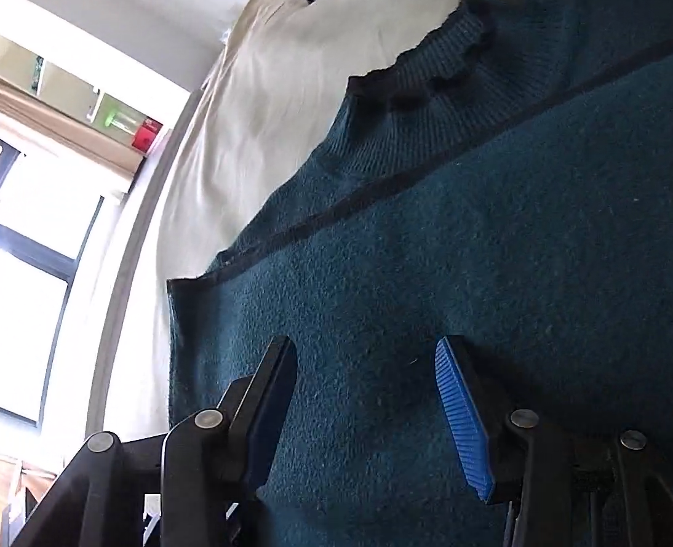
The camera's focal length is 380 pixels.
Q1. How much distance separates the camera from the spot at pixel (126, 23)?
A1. Maybe 1.459 metres.

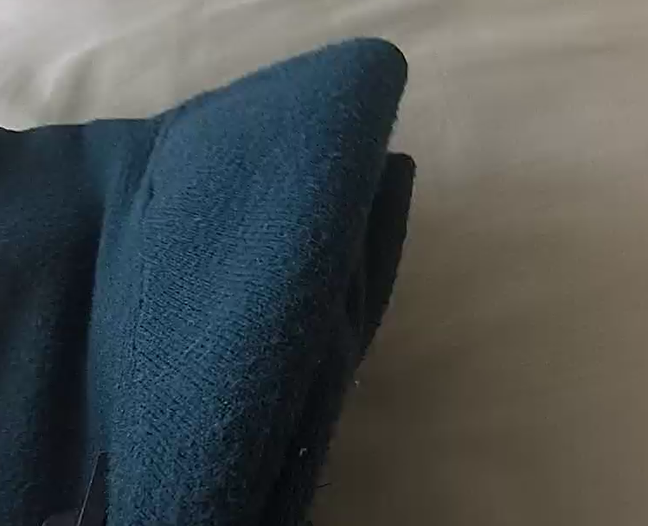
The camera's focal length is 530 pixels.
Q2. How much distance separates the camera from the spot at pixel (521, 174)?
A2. Maybe 0.196 metres.

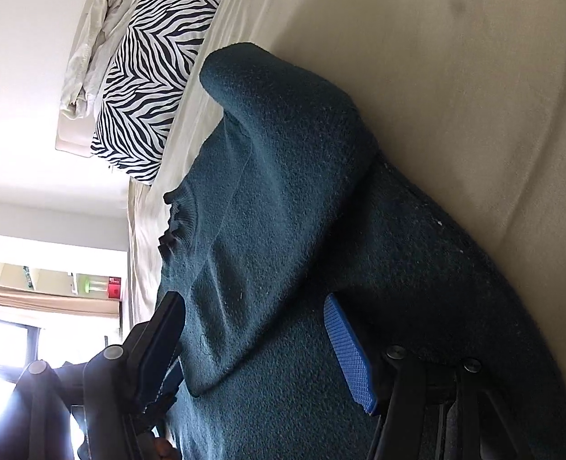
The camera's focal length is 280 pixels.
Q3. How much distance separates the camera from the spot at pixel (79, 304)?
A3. Maybe 2.026 metres.

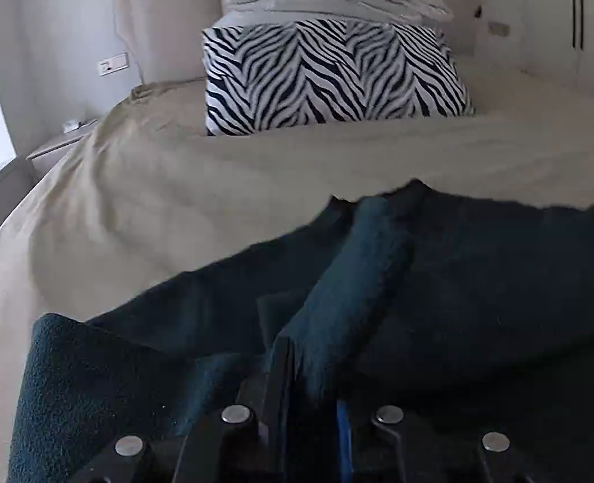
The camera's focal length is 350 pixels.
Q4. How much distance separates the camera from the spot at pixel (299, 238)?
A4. Maybe 0.327 metres.

